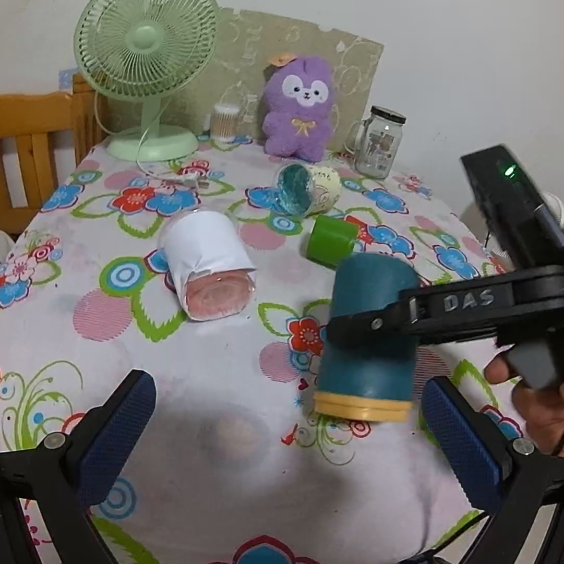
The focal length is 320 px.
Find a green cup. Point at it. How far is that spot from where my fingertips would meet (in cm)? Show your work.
Where the fingertips would meet: pixel (285, 364), depth ~ 13.1 cm
Green cup: pixel (331, 243), depth ~ 33.0 cm
Forward = object depth - fingertip depth = 33.0 - 13.1 = 19.9 cm
Right of the fingertips ~ 4.7 cm
Down from the fingertips ~ -7.4 cm
Distance = sqrt(forward**2 + right**2 + down**2) = sqrt(19.9**2 + 4.7**2 + (-7.4)**2) = 21.7 cm
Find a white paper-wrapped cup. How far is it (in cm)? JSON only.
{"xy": [203, 250], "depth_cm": 23.5}
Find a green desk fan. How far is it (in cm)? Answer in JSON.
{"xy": [145, 35], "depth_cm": 30.8}
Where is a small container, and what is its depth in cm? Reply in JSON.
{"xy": [374, 151], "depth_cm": 58.0}
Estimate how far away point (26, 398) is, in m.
0.166
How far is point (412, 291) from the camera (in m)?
0.137
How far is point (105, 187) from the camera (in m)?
0.395
